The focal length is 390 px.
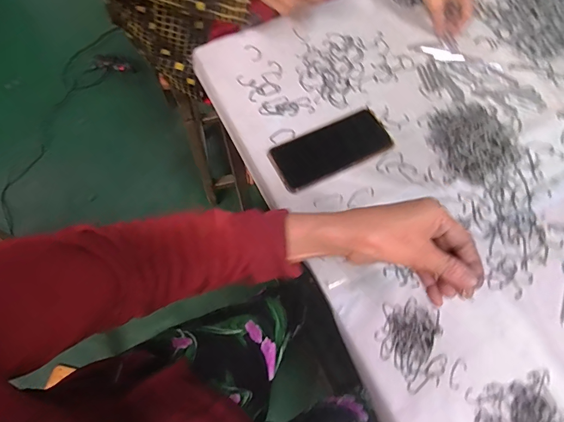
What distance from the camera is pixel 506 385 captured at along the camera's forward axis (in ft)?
1.436

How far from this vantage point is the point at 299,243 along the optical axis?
329 millimetres

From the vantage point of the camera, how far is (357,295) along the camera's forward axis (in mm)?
477

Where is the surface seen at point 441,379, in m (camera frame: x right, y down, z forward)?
(0.181, 0.191, 0.438)

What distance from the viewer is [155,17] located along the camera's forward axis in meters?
0.683

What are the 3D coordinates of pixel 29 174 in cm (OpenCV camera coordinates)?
(-98.4, -14.1, 151.0)

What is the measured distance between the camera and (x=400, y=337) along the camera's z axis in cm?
45.6

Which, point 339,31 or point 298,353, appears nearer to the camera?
point 339,31

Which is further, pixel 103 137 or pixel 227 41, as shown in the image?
pixel 103 137

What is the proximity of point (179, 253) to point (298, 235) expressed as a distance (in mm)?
106

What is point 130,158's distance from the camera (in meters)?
1.570

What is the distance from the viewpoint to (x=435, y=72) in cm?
61.8

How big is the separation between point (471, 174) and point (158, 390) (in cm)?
47.3

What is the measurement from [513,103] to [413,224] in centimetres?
41.3

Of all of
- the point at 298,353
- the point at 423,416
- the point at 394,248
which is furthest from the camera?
the point at 298,353

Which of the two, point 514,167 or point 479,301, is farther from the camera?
point 514,167

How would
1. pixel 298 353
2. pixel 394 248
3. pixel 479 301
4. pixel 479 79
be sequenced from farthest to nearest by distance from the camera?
1. pixel 298 353
2. pixel 479 79
3. pixel 479 301
4. pixel 394 248

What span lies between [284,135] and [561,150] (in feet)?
1.319

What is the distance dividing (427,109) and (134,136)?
4.208ft

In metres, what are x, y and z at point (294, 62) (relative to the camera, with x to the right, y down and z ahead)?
(0.020, -0.241, 0.627)

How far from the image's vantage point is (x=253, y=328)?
621 mm

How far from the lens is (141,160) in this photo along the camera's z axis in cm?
156.9

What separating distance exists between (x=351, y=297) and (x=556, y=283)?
256mm
